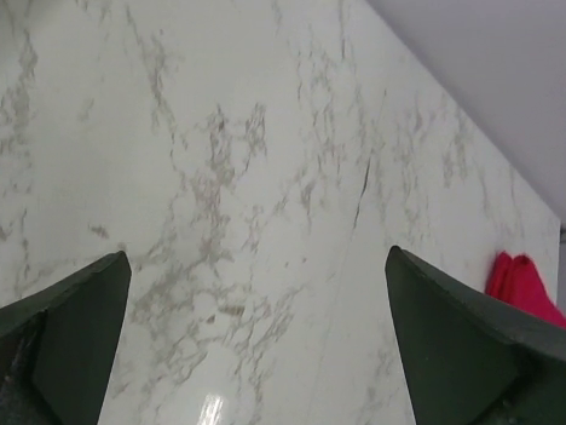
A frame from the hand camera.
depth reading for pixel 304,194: 0.459 m
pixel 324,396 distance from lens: 0.444 m
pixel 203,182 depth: 0.384 m
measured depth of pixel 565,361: 0.069 m
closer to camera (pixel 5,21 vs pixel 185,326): pixel 5,21
